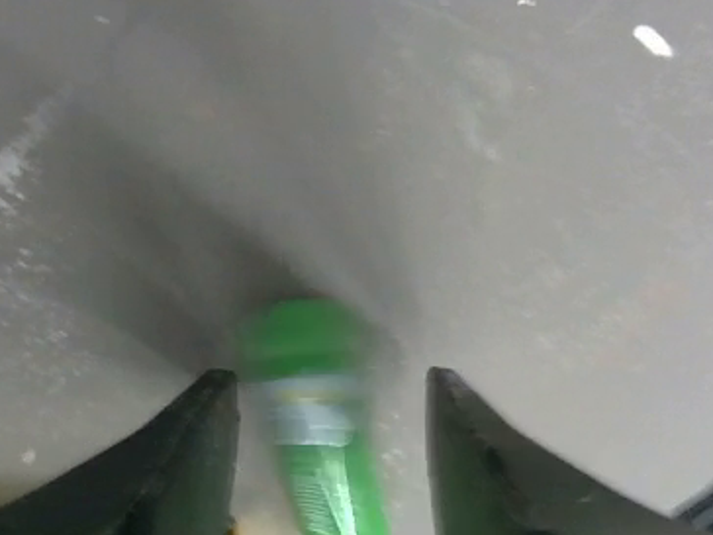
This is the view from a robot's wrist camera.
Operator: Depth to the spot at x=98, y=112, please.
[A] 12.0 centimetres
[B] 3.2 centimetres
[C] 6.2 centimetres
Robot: [A] 12.0 centimetres
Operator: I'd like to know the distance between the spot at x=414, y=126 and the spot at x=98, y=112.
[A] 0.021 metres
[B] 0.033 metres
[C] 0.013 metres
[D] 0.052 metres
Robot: [D] 0.052 metres
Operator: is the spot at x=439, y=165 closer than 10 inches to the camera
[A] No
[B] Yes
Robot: [B] Yes
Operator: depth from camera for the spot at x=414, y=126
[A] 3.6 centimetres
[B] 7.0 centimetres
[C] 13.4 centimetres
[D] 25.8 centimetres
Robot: [C] 13.4 centimetres
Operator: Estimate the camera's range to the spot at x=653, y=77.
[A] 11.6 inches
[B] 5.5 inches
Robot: [B] 5.5 inches
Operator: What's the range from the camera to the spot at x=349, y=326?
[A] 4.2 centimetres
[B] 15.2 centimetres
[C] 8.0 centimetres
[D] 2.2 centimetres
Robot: [B] 15.2 centimetres
